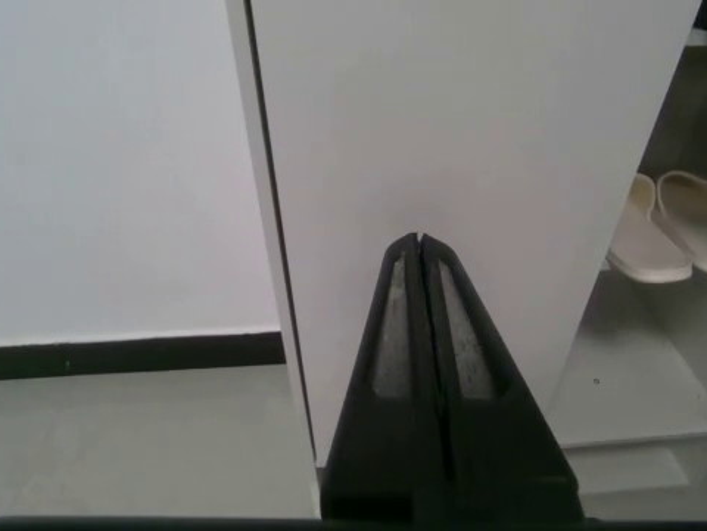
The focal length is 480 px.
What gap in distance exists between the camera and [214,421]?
2.244ft

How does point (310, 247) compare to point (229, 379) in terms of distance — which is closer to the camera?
point (310, 247)

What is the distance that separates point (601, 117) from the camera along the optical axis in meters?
0.27

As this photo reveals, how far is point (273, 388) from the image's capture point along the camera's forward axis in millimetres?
719

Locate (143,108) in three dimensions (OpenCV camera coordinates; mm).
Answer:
(-219, -164, 518)

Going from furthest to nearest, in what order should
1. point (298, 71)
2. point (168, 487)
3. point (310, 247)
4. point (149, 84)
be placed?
point (168, 487), point (149, 84), point (310, 247), point (298, 71)

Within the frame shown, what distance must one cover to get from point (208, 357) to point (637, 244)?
1.940 feet

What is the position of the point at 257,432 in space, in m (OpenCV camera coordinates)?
(-0.132, 0.230, 0.668)

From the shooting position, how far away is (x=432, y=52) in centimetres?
23.7

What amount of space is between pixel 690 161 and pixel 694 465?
369 millimetres

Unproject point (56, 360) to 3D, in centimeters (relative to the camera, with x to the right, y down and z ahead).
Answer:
(-43.6, 14.0, 73.0)

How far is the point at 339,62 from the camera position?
0.776 ft

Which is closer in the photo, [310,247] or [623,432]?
[310,247]

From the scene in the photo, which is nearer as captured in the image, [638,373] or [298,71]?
[298,71]

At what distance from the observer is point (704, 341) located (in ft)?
1.75

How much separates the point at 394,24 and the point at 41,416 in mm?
737

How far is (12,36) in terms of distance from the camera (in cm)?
47.5

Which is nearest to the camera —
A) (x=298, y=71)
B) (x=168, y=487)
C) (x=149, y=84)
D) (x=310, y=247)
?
(x=298, y=71)

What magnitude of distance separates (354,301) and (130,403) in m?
0.52

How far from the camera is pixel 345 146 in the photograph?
26.4cm

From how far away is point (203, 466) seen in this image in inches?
25.07

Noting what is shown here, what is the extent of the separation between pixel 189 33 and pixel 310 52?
0.30m

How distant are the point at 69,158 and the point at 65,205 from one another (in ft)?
0.21
